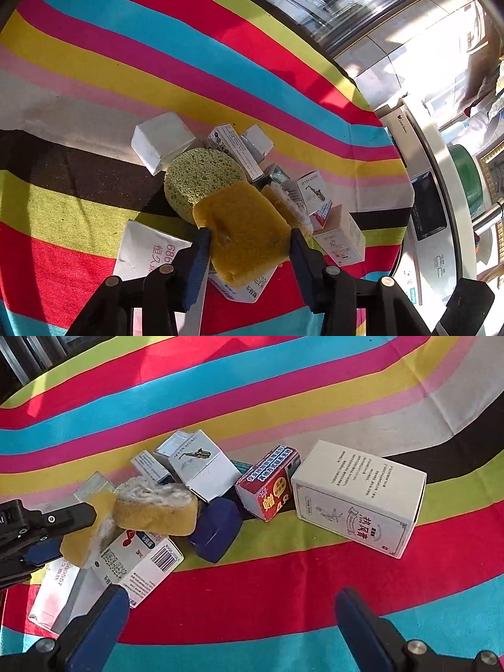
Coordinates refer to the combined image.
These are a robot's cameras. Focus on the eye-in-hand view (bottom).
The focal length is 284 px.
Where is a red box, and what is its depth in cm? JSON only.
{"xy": [267, 483], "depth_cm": 22.5}
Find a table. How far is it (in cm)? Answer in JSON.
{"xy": [320, 591], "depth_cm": 19.8}
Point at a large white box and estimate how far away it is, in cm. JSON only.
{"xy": [359, 496], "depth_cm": 17.9}
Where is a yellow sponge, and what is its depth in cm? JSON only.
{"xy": [154, 507], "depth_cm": 21.2}
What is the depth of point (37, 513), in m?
0.153
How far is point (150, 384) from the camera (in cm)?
41.0
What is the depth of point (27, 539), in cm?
14.6
